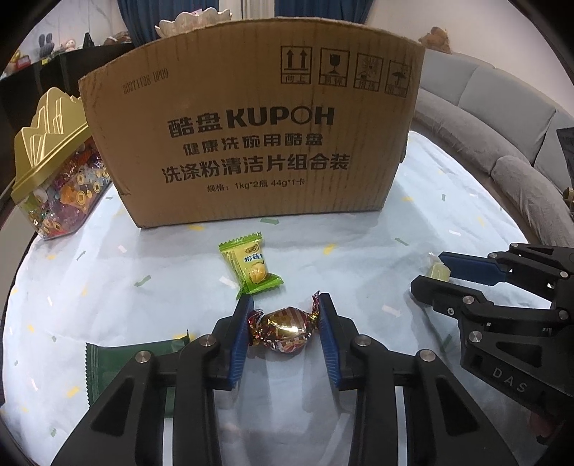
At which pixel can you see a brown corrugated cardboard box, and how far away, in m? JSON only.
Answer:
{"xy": [251, 136], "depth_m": 0.124}

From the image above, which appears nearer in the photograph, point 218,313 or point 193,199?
point 218,313

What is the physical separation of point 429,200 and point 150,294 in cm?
27.7

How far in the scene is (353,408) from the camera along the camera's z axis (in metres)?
0.09

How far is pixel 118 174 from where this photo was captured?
0.13 metres

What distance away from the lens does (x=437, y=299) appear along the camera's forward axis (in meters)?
0.10

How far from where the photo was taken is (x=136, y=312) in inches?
4.94

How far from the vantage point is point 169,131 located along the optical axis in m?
0.11

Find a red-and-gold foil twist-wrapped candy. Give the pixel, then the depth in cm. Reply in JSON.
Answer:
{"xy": [285, 330], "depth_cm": 10.0}

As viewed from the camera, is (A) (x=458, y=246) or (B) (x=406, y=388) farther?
(A) (x=458, y=246)

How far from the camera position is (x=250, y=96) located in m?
0.10

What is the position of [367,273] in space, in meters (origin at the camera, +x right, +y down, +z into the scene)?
(0.058, 0.021, 0.146)

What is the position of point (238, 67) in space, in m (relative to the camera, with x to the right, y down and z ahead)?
(-0.024, -0.094, 0.089)

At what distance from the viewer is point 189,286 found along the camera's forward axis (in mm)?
141

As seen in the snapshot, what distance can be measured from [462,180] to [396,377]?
311mm

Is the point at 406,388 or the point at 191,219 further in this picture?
the point at 191,219

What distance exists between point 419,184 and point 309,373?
235mm

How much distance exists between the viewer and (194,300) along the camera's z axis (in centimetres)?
13.4

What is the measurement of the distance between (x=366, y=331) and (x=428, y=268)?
76 mm
